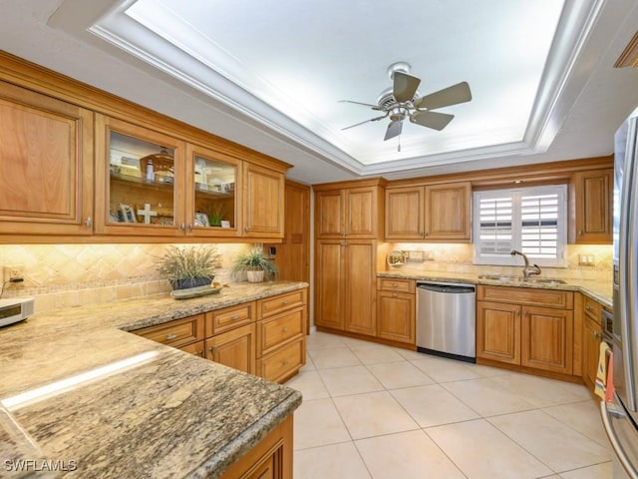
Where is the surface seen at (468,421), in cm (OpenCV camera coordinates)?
(114, 139, 217)

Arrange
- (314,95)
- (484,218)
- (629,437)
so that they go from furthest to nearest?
(484,218)
(314,95)
(629,437)

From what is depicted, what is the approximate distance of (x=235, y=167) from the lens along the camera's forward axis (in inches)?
103

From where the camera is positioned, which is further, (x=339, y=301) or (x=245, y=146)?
(x=339, y=301)

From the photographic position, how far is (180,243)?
2361 mm

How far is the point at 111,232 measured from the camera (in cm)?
177

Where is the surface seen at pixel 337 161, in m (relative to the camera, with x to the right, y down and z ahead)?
(0.20, -0.87, 3.15)

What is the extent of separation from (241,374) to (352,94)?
7.05 feet

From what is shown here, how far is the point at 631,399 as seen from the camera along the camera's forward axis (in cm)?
86

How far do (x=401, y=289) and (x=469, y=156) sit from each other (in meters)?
1.75

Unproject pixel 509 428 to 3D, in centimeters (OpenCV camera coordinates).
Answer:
(141, 139, 209)

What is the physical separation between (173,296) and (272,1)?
197 cm

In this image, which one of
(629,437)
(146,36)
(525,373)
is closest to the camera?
(629,437)

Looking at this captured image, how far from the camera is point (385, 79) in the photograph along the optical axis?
2.07 m

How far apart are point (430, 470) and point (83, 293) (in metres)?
2.49

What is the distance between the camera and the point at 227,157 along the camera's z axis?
2514mm

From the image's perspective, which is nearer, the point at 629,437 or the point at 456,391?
the point at 629,437

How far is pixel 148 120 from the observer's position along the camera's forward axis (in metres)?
1.92

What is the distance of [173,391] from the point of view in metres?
0.82

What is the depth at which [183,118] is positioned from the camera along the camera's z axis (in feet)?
6.67

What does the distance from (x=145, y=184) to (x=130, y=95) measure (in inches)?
21.9

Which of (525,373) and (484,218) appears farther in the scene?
(484,218)

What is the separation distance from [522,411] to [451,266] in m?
1.88
